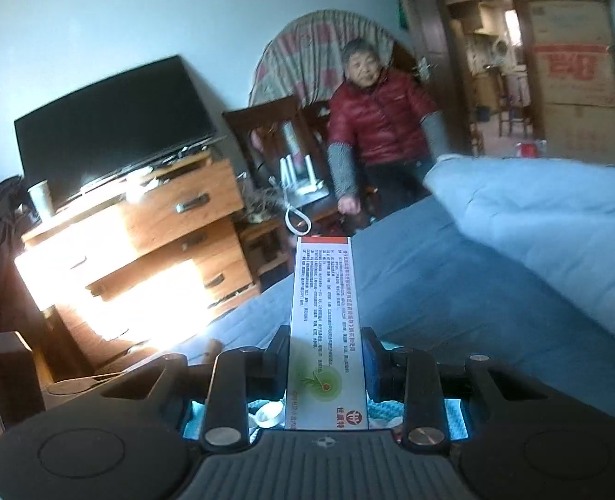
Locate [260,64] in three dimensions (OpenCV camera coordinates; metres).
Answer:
(-0.272, -1.023, 1.715)

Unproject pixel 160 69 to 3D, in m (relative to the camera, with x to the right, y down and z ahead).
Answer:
(-0.729, -0.877, 1.420)

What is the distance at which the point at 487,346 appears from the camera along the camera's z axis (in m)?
0.523

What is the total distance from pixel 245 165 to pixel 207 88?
46.6cm

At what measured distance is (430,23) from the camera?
6.383ft

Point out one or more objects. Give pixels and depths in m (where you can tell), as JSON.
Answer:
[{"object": "television", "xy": [113, 124], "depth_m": 1.287}, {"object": "wooden dresser", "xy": [160, 245]}, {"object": "cup", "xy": [42, 200], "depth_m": 1.027}, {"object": "long printed box", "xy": [325, 324], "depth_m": 0.137}]

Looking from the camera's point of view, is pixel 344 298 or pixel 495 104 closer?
pixel 344 298

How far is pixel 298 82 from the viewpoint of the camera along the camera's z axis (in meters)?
1.856

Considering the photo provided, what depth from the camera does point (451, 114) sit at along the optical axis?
2.281 meters

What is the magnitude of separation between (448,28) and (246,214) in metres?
2.236

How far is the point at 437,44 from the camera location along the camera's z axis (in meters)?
2.067

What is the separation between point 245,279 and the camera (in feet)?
4.899

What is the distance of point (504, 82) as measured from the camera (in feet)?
11.900

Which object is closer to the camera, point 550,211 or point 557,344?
point 557,344

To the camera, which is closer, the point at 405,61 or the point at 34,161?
the point at 34,161

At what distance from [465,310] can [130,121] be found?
4.820 ft

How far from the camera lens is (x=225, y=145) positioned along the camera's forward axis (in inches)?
67.66

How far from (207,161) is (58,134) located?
0.737m
